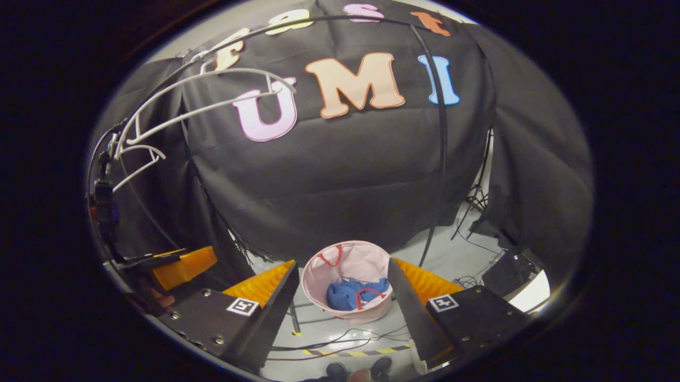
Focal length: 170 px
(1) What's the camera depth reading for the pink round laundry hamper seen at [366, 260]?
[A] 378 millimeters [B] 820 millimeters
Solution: B
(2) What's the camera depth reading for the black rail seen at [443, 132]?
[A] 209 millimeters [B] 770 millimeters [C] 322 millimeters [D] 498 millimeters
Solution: C
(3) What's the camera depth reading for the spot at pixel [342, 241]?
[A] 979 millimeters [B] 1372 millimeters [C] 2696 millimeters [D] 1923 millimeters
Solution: A
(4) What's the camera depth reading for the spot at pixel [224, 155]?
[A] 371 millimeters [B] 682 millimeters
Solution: B
